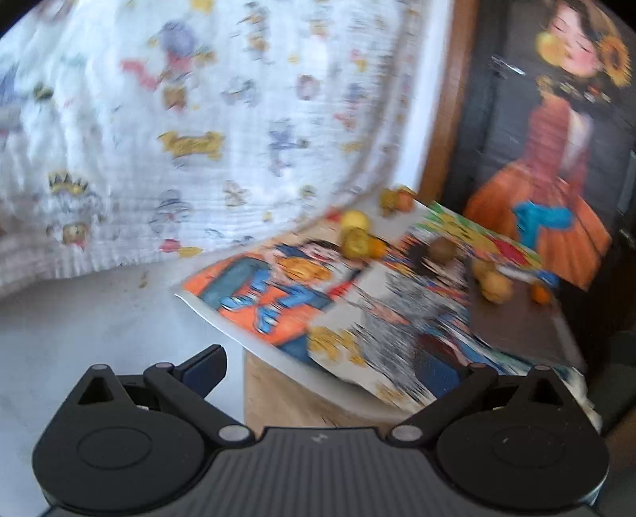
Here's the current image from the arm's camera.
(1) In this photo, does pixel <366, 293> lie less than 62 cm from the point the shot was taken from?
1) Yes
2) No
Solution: 1) Yes
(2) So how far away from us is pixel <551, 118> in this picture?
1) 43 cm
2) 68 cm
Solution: 2) 68 cm
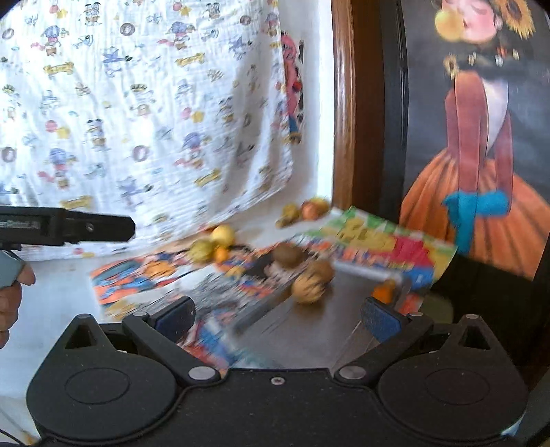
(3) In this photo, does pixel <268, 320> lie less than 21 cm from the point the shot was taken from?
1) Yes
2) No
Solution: 2) No
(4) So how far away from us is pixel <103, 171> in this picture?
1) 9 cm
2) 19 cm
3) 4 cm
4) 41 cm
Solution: 4) 41 cm
